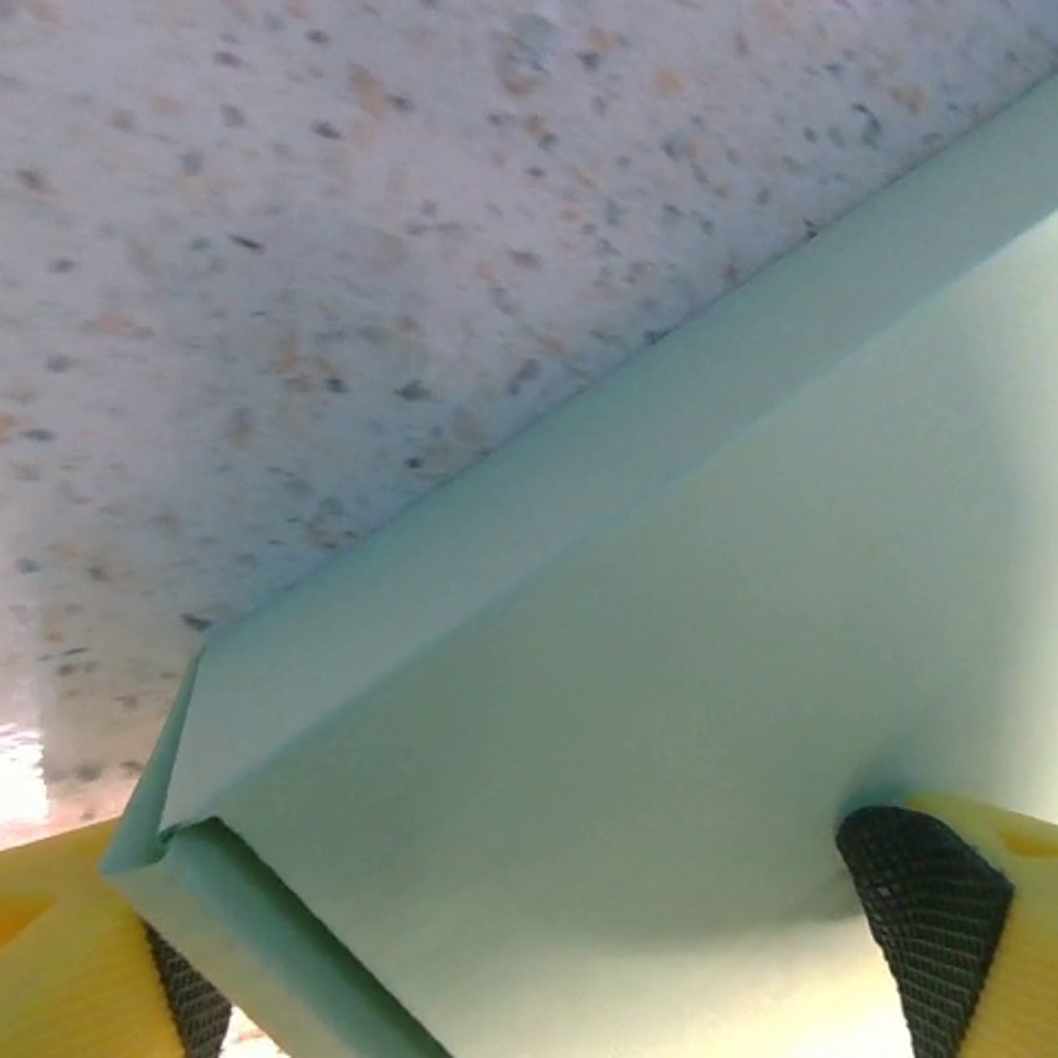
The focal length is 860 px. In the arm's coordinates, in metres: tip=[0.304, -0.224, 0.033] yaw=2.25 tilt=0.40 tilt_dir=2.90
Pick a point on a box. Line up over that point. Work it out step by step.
Box: pixel (911, 519)
Where the gripper would land: (567, 843)
Gap right in the image ≈ 0.029 m
Gap up in the image ≈ 0.037 m
Image right, in the arm's axes = (cos(yaw), sin(yaw)) = (cos(2.25), sin(2.25)) = (-0.628, 0.778)
Image up, in the arm's axes = (-sin(yaw), cos(yaw)) = (-0.778, -0.628)
Move = gap right × image right + gap up × image up = 0.029 × (-0.628, 0.778) + 0.037 × (-0.778, -0.628) = (-0.047, -0.001) m
Goal = tip + move = (0.304, -0.224) + (-0.047, -0.001) = (0.257, -0.225) m
Length of the move = √((-0.047)² + (-0.001)²) = 0.047 m
Lined up before the move (within 0.02 m)? 0.047 ≥ 0.02, so no
